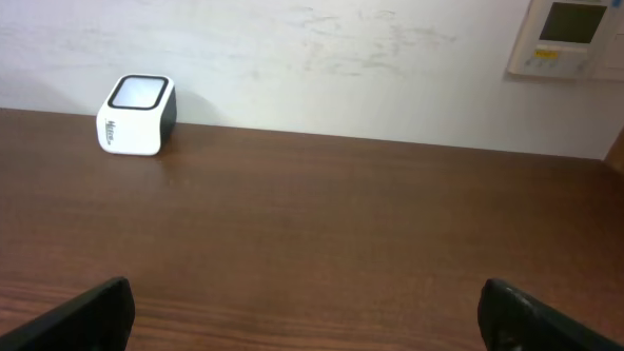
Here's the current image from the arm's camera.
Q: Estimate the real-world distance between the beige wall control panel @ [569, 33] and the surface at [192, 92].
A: 62 centimeters.
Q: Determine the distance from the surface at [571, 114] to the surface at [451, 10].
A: 29 centimeters.
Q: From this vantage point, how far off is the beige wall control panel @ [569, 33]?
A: 53 centimeters.
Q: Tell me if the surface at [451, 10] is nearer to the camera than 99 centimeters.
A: Yes.
